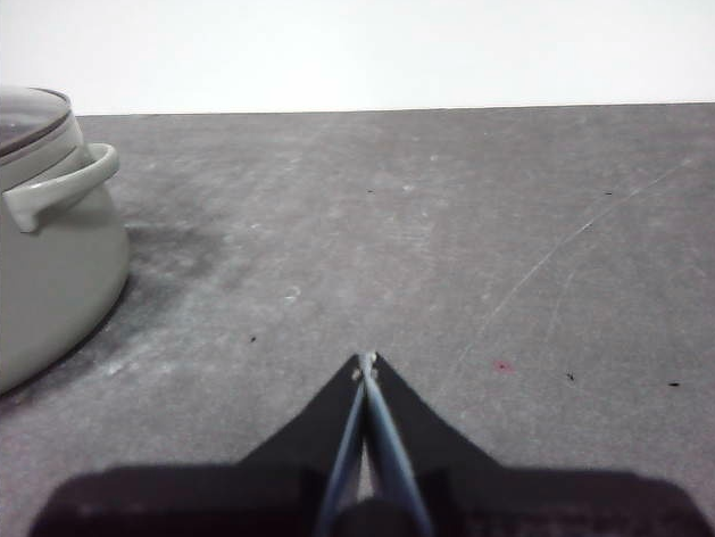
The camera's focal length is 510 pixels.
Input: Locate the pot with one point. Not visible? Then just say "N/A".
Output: (43, 258)
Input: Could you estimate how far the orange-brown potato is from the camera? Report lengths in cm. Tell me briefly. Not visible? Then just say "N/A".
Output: N/A
